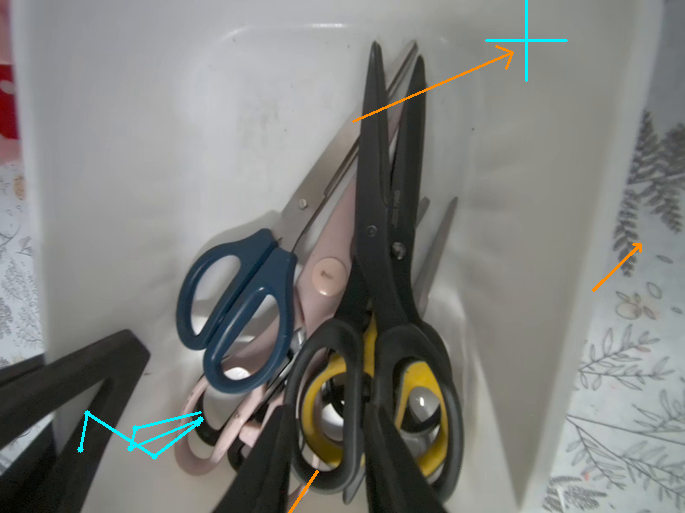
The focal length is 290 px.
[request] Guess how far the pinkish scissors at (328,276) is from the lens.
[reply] About 12.9 cm.
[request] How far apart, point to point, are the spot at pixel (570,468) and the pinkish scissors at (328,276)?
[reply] Estimated: 14.2 cm.
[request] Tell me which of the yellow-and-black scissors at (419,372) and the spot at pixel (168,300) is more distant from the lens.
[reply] Looks like the spot at pixel (168,300).
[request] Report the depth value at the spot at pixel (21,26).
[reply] It's roughly 8.1 cm from the lens.
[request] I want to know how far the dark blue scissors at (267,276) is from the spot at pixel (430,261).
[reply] roughly 7.5 cm
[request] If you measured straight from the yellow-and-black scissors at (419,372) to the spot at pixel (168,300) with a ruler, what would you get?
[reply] The distance is about 12.5 cm.
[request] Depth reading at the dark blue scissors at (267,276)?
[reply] Approximately 13.3 cm.
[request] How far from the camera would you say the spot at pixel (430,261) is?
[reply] Close to 13.2 cm.
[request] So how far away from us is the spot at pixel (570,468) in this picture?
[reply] Around 14.2 cm.
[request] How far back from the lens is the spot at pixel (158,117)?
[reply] About 12.6 cm.
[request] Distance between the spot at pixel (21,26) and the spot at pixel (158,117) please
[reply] ~4.7 cm
